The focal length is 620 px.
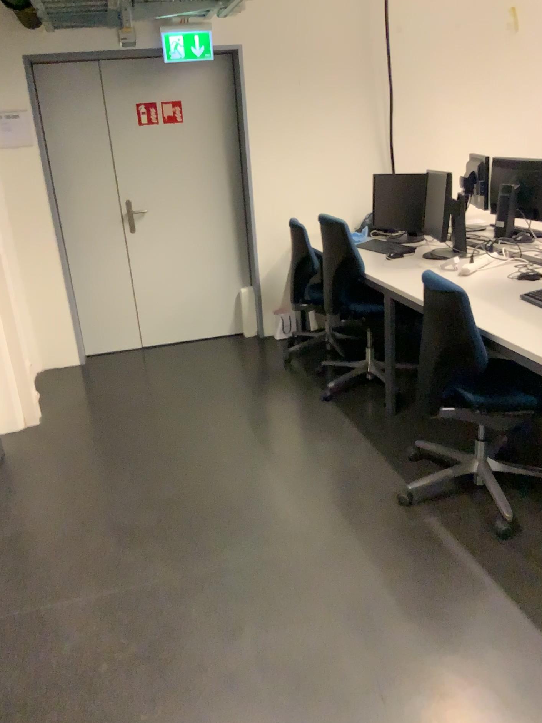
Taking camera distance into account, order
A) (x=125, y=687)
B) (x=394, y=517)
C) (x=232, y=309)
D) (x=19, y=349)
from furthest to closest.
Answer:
1. (x=232, y=309)
2. (x=19, y=349)
3. (x=394, y=517)
4. (x=125, y=687)

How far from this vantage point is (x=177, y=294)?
15.4 ft

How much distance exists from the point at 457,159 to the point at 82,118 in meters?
2.70

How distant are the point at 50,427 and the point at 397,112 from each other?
3.21 metres

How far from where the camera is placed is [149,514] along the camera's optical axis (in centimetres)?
262

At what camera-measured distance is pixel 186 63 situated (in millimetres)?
4125

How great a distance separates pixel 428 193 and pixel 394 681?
9.54 ft

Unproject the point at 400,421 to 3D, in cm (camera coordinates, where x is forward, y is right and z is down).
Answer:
(326, 68, 32)

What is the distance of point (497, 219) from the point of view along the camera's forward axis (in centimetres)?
373

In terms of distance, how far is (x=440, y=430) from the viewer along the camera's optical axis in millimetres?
3113

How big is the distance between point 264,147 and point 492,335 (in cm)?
261

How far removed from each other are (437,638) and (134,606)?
993 mm

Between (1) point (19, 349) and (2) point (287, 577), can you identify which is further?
(1) point (19, 349)

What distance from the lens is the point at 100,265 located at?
4447mm

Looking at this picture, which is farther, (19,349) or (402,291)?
(19,349)

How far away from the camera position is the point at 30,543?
248cm

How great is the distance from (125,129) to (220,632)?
11.2 feet

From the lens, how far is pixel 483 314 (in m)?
2.49

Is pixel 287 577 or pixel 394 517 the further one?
pixel 394 517

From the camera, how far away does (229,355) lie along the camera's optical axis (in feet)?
14.5

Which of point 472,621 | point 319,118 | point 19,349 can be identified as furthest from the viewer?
point 319,118

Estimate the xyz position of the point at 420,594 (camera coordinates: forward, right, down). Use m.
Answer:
(2.07, 0.50, 0.78)

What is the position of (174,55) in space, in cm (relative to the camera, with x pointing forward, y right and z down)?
(395, -62, -197)
